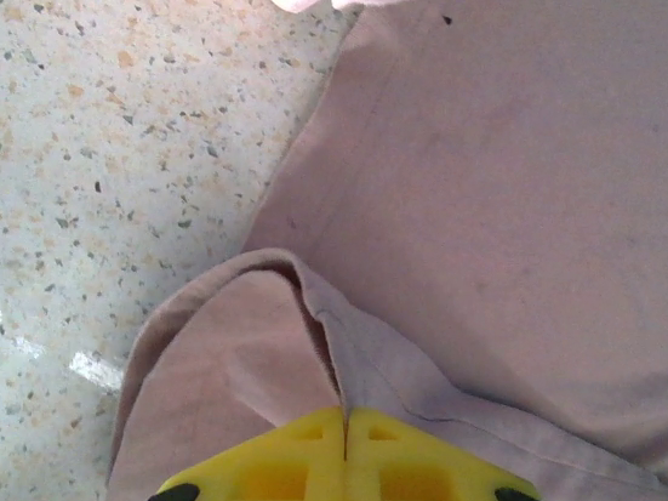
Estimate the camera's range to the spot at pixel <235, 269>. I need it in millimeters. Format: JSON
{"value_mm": 156}
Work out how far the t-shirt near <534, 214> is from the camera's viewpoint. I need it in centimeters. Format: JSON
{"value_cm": 20.1}
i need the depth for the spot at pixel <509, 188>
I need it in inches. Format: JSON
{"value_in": 7.6}
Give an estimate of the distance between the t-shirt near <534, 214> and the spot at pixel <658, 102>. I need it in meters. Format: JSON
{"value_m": 0.075}
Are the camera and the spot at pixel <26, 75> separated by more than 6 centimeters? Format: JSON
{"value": true}
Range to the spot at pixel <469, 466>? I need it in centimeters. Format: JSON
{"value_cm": 6.7}
